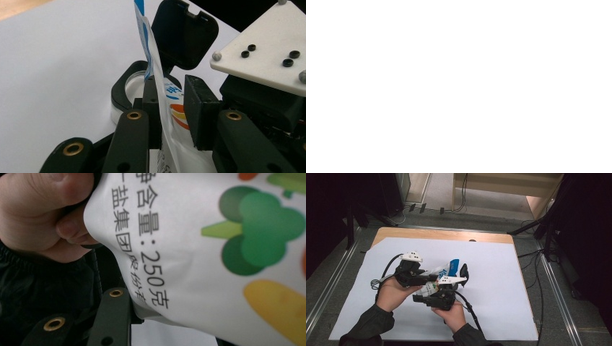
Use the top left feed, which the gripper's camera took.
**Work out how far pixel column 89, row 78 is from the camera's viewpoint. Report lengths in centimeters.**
about 29 cm

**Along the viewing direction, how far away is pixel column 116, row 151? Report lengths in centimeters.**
about 5 cm

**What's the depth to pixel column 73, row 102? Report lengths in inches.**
about 10 in

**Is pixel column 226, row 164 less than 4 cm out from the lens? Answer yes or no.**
no

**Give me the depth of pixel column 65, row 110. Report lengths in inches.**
about 10 in

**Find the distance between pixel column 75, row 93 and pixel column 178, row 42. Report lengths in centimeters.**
about 18 cm

